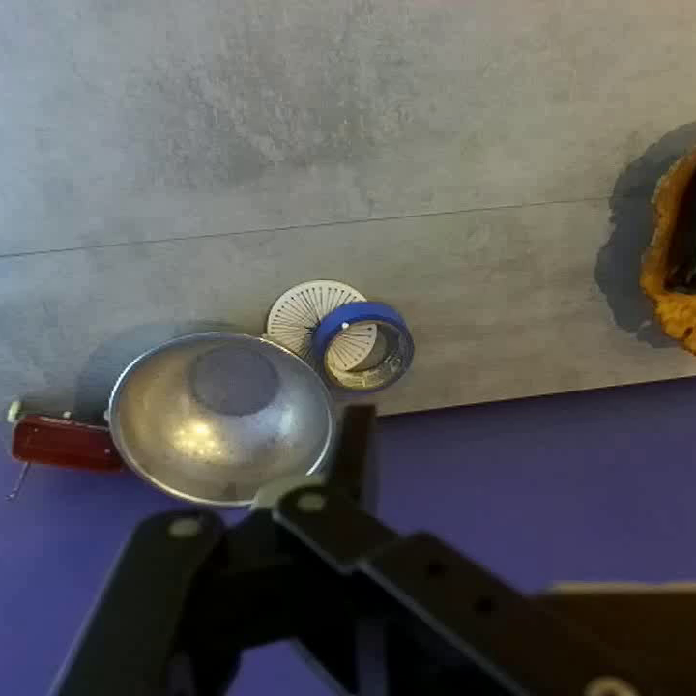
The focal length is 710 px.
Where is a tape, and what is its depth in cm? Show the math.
Pixel: (388, 363)
Endpoints: (322, 368), (405, 324)
Span in the image = sqrt((405 - 322)^2 + (368 - 324)^2) = 94 px
Actual span: about 9.6 cm
Distance from the camera = focal length * actual span / span in the image = 710 * 9.6 / 94 = 72.5 cm
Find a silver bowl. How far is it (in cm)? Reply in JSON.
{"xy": [220, 417], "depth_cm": 71.1}
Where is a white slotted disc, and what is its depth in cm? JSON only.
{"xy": [315, 298], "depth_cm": 66.9}
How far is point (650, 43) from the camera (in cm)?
58.8
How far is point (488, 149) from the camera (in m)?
0.616
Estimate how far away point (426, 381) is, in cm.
74.5
